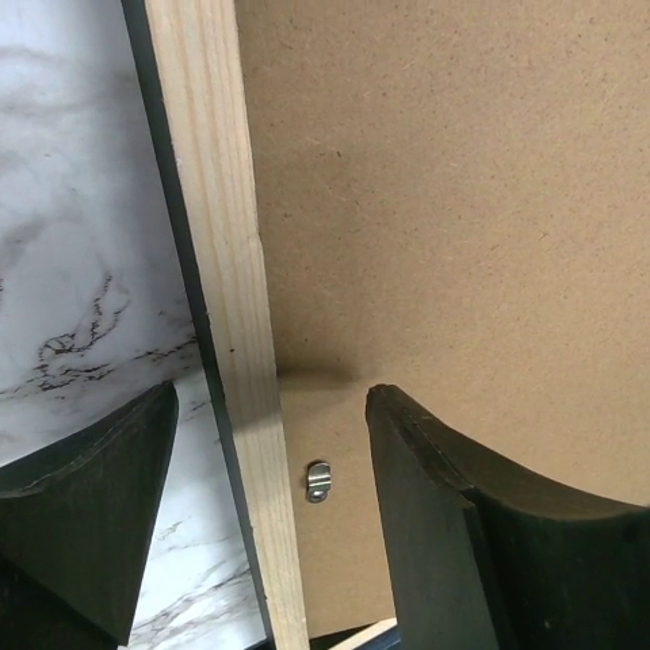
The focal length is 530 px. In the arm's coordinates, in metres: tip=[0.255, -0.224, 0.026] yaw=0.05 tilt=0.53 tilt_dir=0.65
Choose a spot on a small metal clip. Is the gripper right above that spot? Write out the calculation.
Small metal clip: at (317, 470)
Going straight down, the gripper lands at: (273, 398)
Offset right in the image ~ 0.018 m
Offset up in the image ~ -0.044 m
Image right, in the arm's axes = (cos(yaw), sin(yaw)) = (cos(0.05), sin(0.05)) = (0.999, 0.050)
Image up, in the arm's axes = (-sin(yaw), cos(yaw)) = (-0.050, 0.999)
Move = offset right * image right + offset up * image up = 0.018 * (0.999, 0.050) + (-0.044) * (-0.050, 0.999) = (0.020, -0.043) m
Target = tip + move = (0.255, -0.224) + (0.020, -0.043) = (0.275, -0.267) m
Distance to move = sqrt(0.020**2 + (-0.043)**2) = 0.047 m
Lined up (within 0.02 m)? 0.047 >= 0.02, so no
